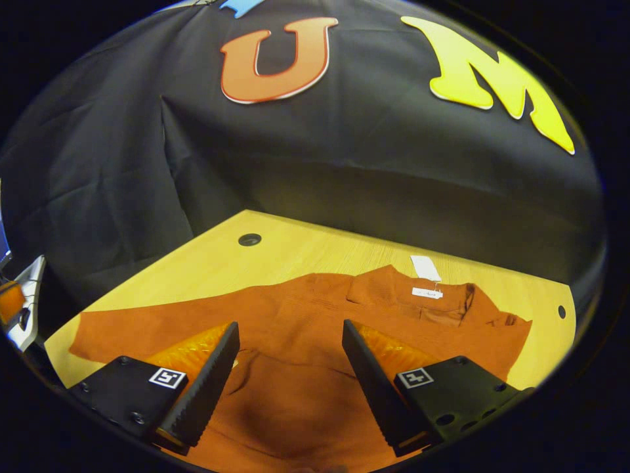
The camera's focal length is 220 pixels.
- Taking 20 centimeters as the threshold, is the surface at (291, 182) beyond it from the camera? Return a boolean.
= True
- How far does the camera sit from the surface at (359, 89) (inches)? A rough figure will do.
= 11
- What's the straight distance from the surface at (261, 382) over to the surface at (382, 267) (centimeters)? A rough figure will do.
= 28
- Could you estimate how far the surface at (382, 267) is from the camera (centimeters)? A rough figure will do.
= 35
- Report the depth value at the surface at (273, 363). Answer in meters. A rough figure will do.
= 0.20
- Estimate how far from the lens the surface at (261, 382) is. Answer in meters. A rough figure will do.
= 0.18
